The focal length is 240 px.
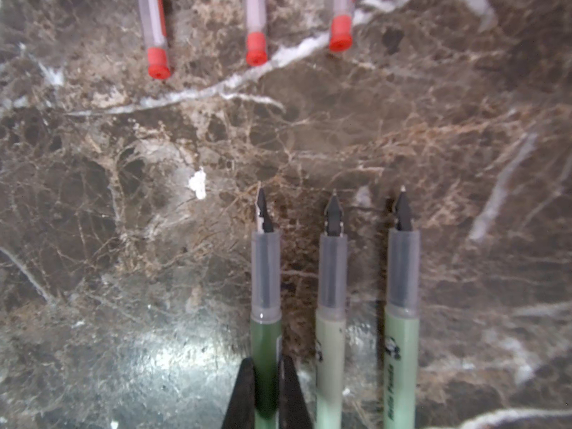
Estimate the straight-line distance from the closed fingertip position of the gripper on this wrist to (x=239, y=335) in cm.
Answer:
1.6

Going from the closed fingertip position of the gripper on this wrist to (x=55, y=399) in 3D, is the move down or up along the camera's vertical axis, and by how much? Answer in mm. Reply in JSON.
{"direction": "down", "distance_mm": 36}

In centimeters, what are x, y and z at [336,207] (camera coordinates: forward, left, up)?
(9.4, -1.9, 0.2)

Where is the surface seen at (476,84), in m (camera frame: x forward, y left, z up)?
(0.096, -0.070, 0.045)

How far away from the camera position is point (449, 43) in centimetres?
9.5

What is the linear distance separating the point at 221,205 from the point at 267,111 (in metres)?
0.041

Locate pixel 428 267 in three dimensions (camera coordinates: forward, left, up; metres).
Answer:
(0.103, -0.057, -0.020)

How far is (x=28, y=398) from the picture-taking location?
109mm

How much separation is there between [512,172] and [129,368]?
0.180m

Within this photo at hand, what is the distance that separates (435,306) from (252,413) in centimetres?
8.1

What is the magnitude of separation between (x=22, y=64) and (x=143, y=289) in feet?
0.350

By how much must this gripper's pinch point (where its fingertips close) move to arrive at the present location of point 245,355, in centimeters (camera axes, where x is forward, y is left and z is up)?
(1.3, 0.8, -0.9)

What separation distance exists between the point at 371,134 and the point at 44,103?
0.460ft

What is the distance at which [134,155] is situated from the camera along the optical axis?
9.8cm

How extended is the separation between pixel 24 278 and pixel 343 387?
0.152 metres

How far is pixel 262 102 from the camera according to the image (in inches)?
3.80

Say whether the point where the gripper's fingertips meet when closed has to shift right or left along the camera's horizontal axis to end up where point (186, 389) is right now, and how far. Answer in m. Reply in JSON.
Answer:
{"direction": "left", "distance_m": 0.036}

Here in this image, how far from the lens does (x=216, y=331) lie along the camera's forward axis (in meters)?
0.105

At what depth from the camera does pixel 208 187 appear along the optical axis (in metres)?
0.100

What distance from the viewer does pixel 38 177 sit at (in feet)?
0.324

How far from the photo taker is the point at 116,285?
0.339 ft

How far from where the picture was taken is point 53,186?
0.099m
